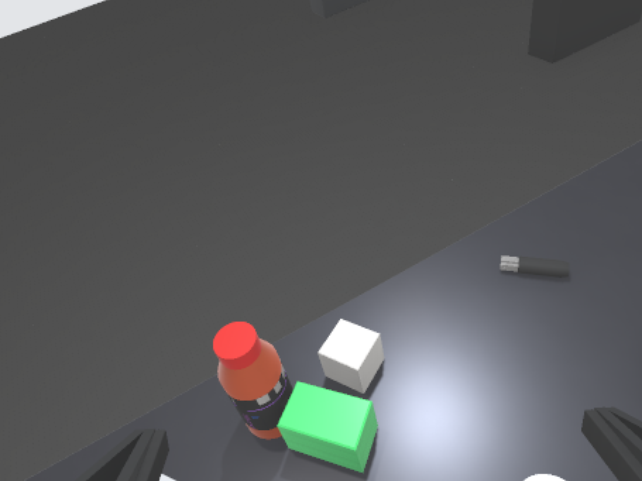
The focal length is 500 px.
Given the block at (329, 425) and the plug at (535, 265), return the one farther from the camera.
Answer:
The plug
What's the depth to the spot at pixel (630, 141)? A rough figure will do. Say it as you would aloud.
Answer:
Five feet
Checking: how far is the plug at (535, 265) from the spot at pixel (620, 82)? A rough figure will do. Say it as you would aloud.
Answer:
Six feet
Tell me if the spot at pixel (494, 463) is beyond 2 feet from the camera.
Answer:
No
